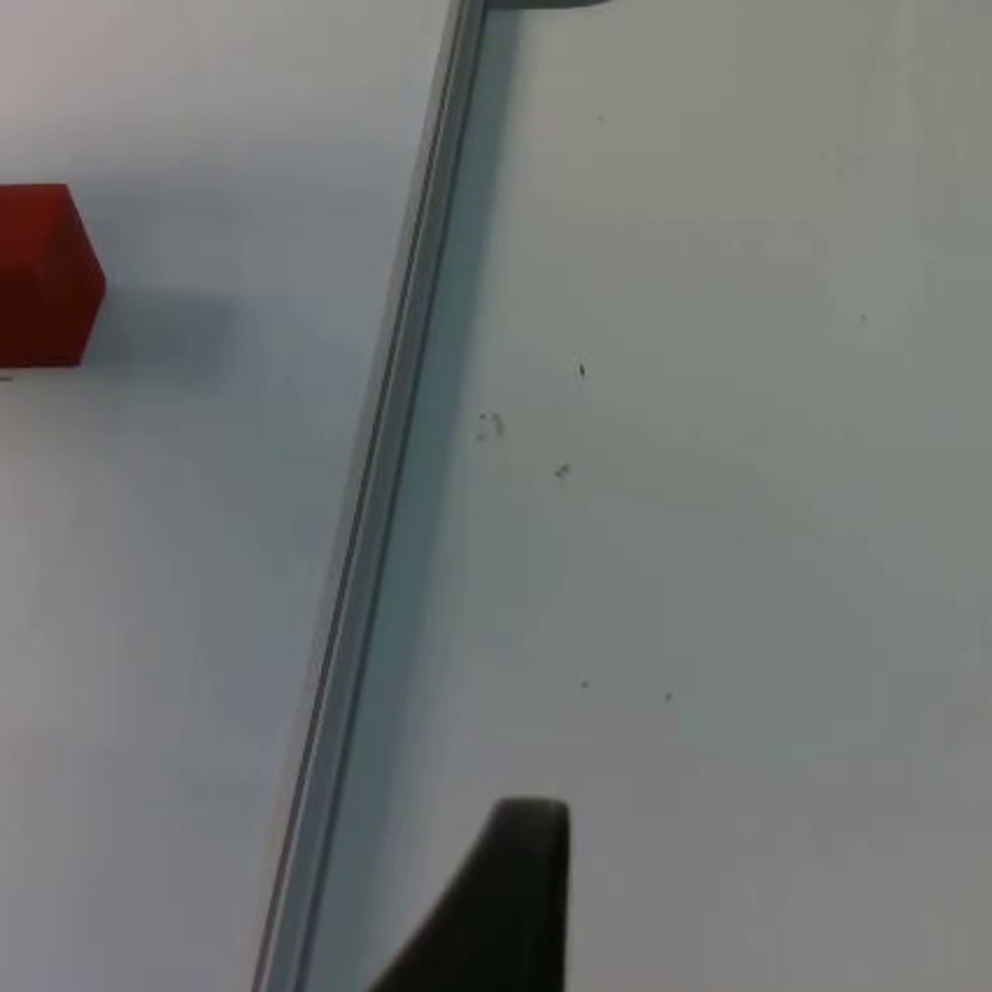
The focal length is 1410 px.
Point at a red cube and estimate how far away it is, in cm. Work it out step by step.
Pixel: (3, 278)
Edge pixels: (2, 187), (2, 366)
Size in pixels = 366 - 187 = 179 px
Physical size ≈ 6.6 cm
Distance from the camera = focal length * physical size / size in pixels = 1410 * 6.6 / 179 = 52.0 cm
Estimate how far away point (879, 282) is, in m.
0.574
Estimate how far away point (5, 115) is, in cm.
65.8
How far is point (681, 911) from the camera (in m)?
0.407
